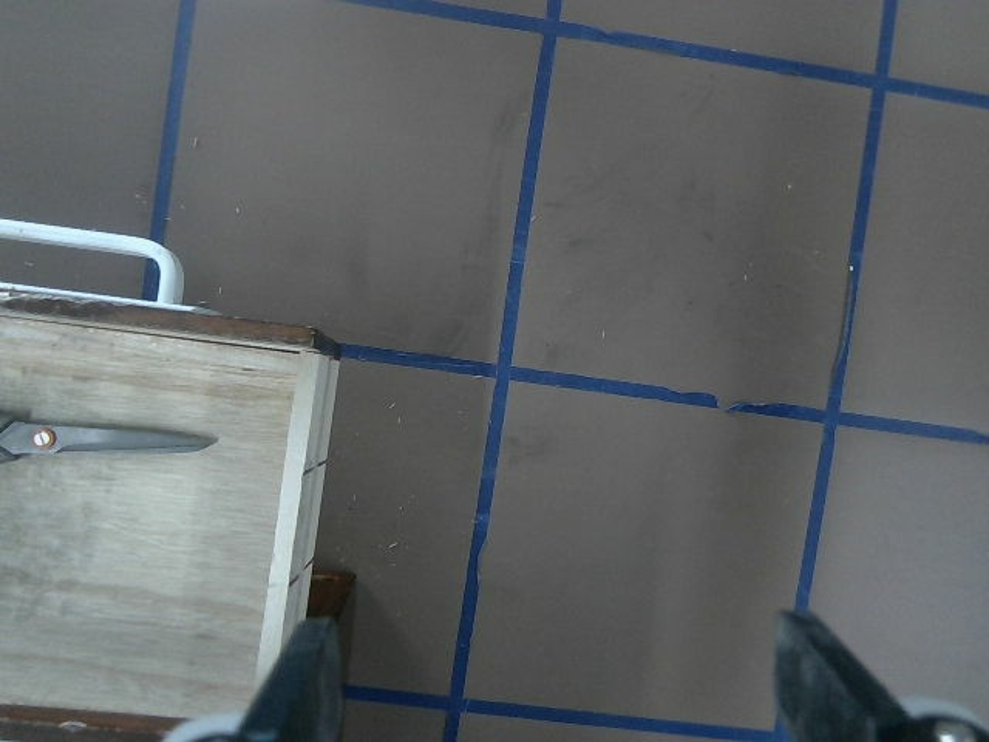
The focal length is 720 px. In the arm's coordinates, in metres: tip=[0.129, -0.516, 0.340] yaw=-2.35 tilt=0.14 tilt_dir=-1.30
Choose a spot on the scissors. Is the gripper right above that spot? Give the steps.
Scissors: at (22, 439)
Going straight down, the gripper lands at: (485, 465)
Offset right in the image ≈ -0.240 m
Offset up in the image ≈ 0.033 m
Image right, in the arm's axes = (cos(yaw), sin(yaw)) = (cos(-2.35), sin(-2.35)) = (-0.703, -0.711)
Image up, in the arm's axes = (-sin(yaw), cos(yaw)) = (0.711, -0.703)
Move = offset right × image right + offset up × image up = -0.240 × (-0.703, -0.711) + 0.033 × (0.711, -0.703) = (0.192, 0.147) m
Goal = tip + move = (0.129, -0.516) + (0.192, 0.147) = (0.321, -0.369) m
Length of the move = √(0.192² + 0.147²) = 0.242 m
Lined up (within 0.02 m)? 0.242 ≥ 0.02, so no
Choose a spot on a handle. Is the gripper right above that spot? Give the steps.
Handle: at (11, 231)
Going straight down, the gripper lands at: (485, 465)
Offset right in the image ≈ -0.230 m
Offset up in the image ≈ 0.135 m
Image right, in the arm's axes = (cos(yaw), sin(yaw)) = (cos(-2.35), sin(-2.35)) = (-0.703, -0.711)
Image up, in the arm's axes = (-sin(yaw), cos(yaw)) = (0.711, -0.703)
Move = offset right × image right + offset up × image up = -0.230 × (-0.703, -0.711) + 0.135 × (0.711, -0.703) = (0.258, 0.069) m
Goal = tip + move = (0.129, -0.516) + (0.258, 0.069) = (0.387, -0.447) m
Length of the move = √(0.258² + 0.069²) = 0.267 m
Lined up (within 0.02 m)? 0.267 ≥ 0.02, so no
